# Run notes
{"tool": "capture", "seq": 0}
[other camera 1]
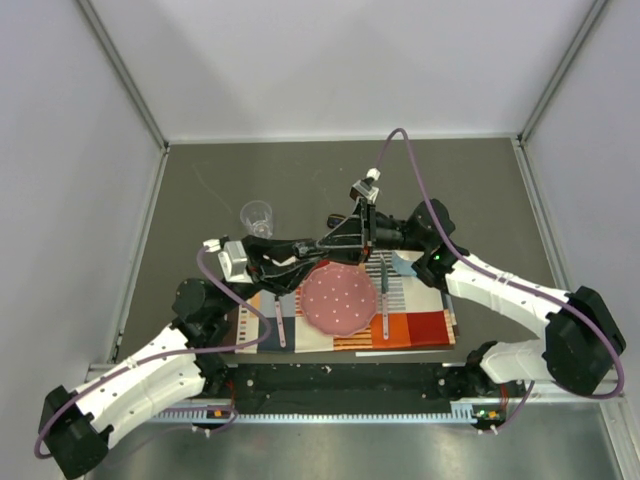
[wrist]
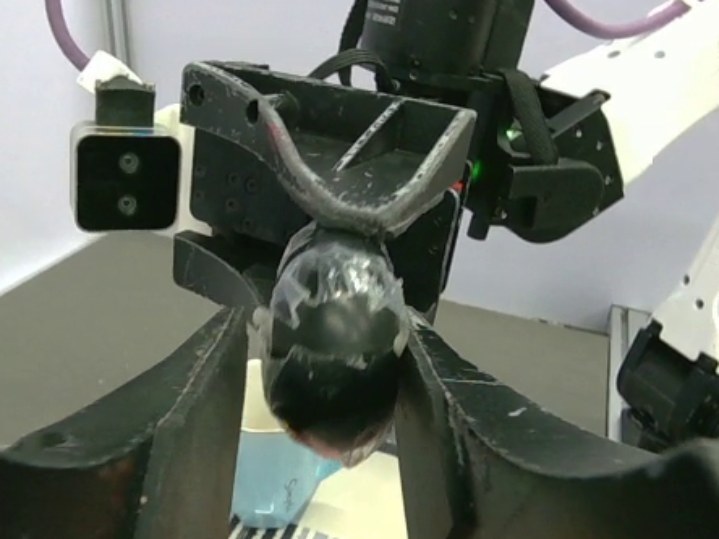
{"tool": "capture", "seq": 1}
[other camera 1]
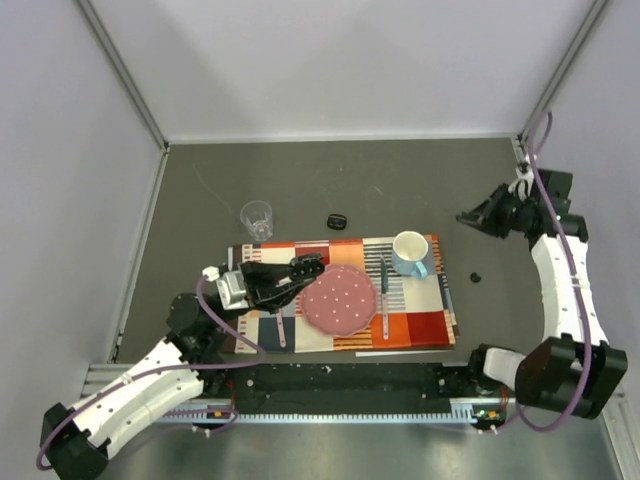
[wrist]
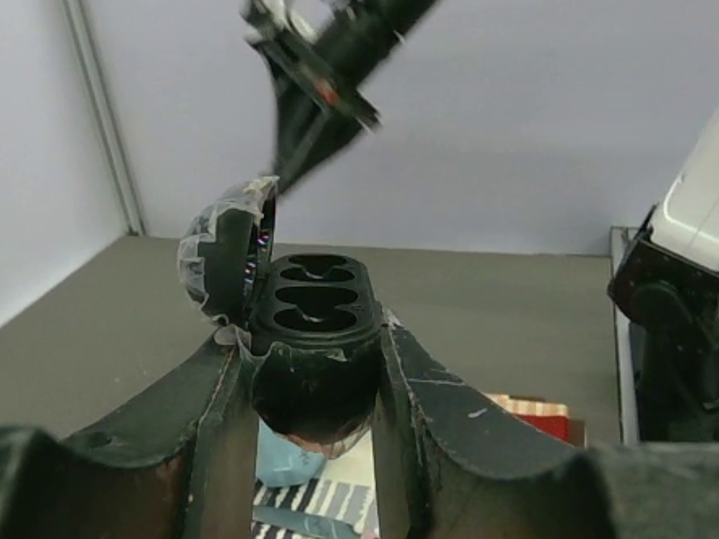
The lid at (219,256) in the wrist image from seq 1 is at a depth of 10.4 centimeters.
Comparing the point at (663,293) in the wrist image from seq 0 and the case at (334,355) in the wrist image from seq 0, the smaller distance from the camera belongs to the case at (334,355) in the wrist image from seq 0.
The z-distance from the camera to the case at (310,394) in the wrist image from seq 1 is 10.6 centimeters.
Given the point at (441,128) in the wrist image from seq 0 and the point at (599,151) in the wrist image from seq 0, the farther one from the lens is the point at (599,151) in the wrist image from seq 0.
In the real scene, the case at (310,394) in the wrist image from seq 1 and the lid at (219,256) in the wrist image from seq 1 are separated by 2.7 centimeters, point to point.
